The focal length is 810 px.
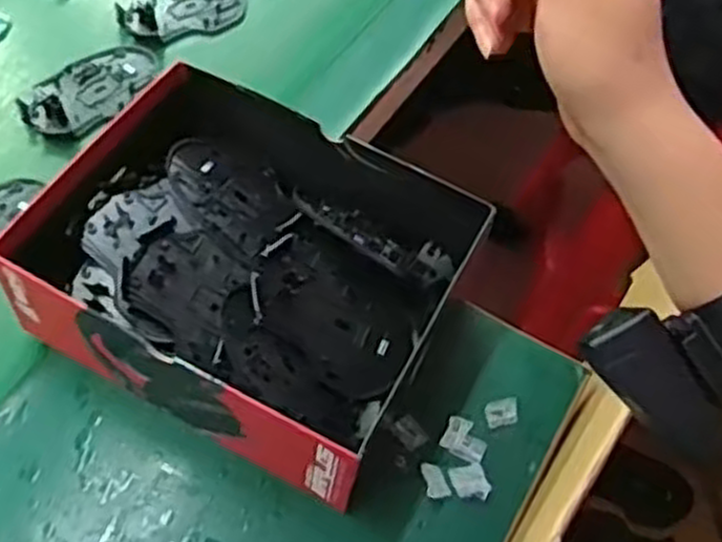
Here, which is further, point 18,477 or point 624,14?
point 18,477

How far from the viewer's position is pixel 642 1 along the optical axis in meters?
0.314

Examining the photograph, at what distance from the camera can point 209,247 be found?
0.520 metres

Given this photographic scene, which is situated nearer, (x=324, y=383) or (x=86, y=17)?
(x=324, y=383)

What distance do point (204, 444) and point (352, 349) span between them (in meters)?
0.107

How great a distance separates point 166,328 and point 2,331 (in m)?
0.116

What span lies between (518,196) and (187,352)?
1.018m

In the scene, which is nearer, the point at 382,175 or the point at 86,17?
the point at 382,175

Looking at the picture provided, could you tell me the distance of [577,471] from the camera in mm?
457

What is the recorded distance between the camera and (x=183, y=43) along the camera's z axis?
687 mm

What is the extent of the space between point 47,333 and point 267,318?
0.137 meters

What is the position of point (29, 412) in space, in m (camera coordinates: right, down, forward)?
(-0.202, 0.086, 0.492)

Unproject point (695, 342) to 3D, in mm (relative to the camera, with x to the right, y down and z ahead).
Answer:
(139, 30, 339)

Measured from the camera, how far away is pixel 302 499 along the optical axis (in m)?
0.484

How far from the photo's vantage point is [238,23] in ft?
2.335

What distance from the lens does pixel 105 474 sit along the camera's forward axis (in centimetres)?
47.7

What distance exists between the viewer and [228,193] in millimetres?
549

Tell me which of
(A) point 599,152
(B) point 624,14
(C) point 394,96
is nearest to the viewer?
(B) point 624,14

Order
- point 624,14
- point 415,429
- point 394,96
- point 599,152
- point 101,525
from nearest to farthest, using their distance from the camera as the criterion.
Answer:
point 624,14
point 599,152
point 101,525
point 415,429
point 394,96

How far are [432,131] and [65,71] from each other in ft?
2.110

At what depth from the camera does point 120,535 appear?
457 millimetres

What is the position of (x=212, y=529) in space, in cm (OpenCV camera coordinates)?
(-8.6, 14.9, 46.6)

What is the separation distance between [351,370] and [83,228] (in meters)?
0.193
